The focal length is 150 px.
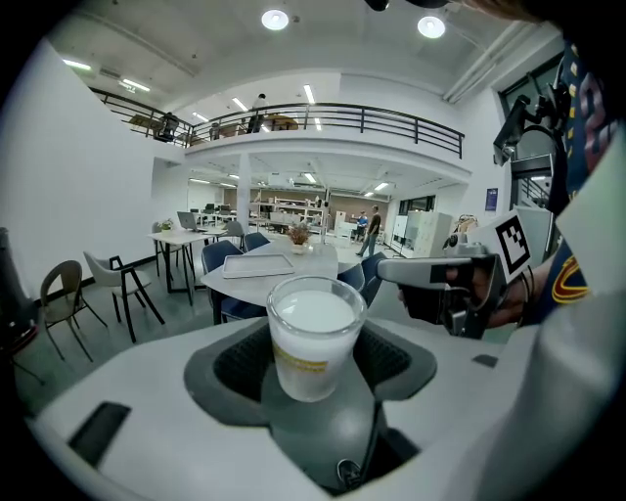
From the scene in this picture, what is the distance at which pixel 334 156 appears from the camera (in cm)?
294.8

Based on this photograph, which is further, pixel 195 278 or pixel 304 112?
pixel 304 112

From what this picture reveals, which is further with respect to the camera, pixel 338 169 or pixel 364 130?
pixel 338 169

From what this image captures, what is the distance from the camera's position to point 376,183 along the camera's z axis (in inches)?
181.63

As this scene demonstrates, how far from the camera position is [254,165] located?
183.46 inches

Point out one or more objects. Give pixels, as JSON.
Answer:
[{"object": "cup", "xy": [311, 334]}]

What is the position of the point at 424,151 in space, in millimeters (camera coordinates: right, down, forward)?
(2356, -2032, 2337)

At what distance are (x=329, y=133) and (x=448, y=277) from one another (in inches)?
135.45

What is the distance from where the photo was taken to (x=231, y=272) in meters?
0.665

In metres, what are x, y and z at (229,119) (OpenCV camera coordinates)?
(-2.405, -3.677, 3.110)

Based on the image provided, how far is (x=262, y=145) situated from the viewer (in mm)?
2920

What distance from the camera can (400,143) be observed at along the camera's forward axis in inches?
94.75

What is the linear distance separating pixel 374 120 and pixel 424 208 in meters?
3.607

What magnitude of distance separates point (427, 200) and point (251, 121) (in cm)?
603.6

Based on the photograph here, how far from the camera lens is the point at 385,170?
3.573 m

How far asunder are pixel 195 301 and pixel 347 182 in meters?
5.504

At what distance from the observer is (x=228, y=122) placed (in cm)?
314.8
